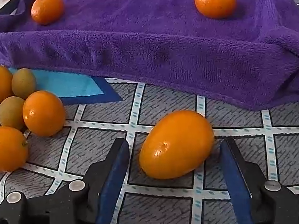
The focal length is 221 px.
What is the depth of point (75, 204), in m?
0.06
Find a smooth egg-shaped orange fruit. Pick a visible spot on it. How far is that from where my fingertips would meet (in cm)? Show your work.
Where the fingertips would meet: pixel (176, 147), depth ≈ 12.9 cm
Smooth egg-shaped orange fruit: pixel (176, 144), depth ≈ 10.1 cm
Ahead = object depth − fingertip depth = 10.1 − 12.9 = -2.8 cm
Right of the fingertips ≈ 0.0 cm
Down from the fingertips ≈ -1.0 cm
Total distance = √(ahead² + right² + down²) = √((-2.8)² + 0.0² + (-1.0)²) = 3.0 cm
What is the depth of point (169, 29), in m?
0.19
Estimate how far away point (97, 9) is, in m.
0.23
